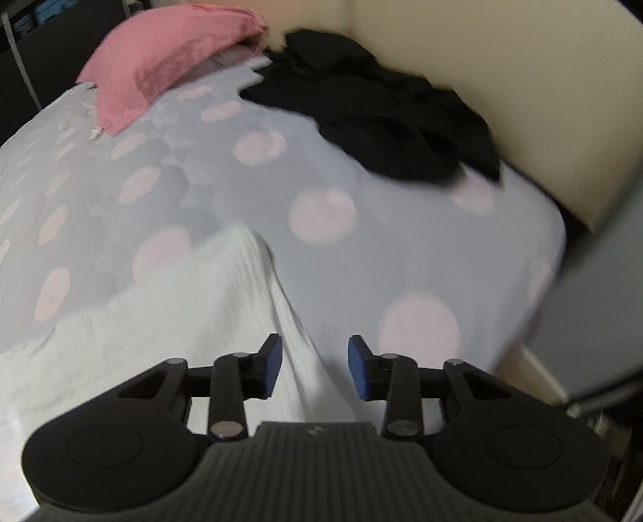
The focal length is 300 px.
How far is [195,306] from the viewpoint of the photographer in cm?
23.0

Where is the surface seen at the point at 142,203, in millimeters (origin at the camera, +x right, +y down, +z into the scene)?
(-218, -84, 321)

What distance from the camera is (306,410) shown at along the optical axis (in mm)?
195

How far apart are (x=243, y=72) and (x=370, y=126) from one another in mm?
389

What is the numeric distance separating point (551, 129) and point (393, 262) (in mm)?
259

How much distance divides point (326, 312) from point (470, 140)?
0.259 m

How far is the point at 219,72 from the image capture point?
0.538 m

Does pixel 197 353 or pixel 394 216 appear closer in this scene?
pixel 197 353

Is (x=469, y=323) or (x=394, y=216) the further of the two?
(x=394, y=216)

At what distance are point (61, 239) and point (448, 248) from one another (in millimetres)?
483

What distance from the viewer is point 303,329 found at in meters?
0.228

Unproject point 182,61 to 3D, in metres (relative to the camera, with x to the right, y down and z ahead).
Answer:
(-0.292, -0.455, 0.481)

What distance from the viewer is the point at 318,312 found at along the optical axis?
0.236m

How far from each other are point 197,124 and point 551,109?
1.625 ft

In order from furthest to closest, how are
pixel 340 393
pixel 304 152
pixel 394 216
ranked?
1. pixel 304 152
2. pixel 394 216
3. pixel 340 393

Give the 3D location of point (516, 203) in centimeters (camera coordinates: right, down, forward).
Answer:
(23.5, -8.1, 29.4)

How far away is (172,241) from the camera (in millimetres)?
285

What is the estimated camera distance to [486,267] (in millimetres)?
254

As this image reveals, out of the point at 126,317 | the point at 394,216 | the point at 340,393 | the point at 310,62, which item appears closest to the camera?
the point at 340,393

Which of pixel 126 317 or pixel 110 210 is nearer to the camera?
pixel 126 317

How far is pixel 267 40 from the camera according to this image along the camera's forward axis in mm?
545

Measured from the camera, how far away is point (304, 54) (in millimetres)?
407

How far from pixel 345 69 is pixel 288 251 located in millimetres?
319
